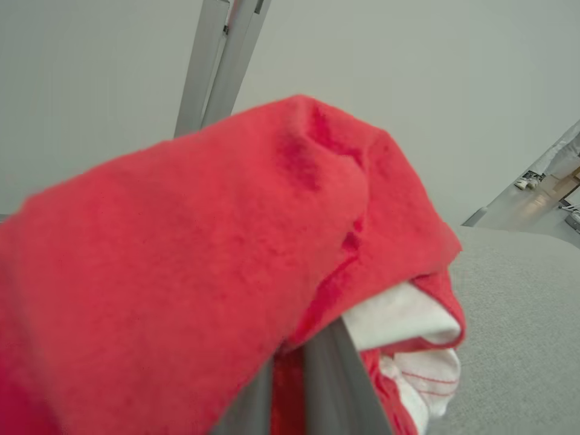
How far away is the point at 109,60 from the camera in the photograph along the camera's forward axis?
35.7cm

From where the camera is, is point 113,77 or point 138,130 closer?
point 113,77

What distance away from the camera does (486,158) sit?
0.801 metres

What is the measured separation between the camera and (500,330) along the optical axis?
0.911 feet

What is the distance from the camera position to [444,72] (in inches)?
21.78

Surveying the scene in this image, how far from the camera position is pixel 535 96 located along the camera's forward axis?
0.685m

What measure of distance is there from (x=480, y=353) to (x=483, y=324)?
4.2cm

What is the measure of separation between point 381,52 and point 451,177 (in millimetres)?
465

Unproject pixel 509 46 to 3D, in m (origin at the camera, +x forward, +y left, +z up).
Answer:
(0.555, -0.411, 0.321)

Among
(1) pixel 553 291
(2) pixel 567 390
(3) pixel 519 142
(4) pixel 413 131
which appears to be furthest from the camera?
(3) pixel 519 142

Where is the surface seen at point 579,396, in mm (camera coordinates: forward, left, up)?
(248, -246, -152)

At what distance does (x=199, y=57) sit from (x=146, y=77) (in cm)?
7.7

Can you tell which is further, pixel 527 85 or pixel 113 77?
pixel 527 85

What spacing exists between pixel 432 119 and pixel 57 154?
2.251ft

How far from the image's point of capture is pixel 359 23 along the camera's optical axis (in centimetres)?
43.7

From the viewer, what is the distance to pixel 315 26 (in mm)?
419

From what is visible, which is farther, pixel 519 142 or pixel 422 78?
pixel 519 142

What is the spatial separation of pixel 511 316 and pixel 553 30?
0.595m

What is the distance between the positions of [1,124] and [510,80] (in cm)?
89.6

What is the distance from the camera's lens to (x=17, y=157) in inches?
15.56

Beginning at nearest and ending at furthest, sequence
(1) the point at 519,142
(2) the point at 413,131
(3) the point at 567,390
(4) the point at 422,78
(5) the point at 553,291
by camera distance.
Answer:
(3) the point at 567,390
(5) the point at 553,291
(4) the point at 422,78
(2) the point at 413,131
(1) the point at 519,142

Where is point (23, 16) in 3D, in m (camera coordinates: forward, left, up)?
(0.295, 0.293, 0.222)

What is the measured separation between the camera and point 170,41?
1.210ft
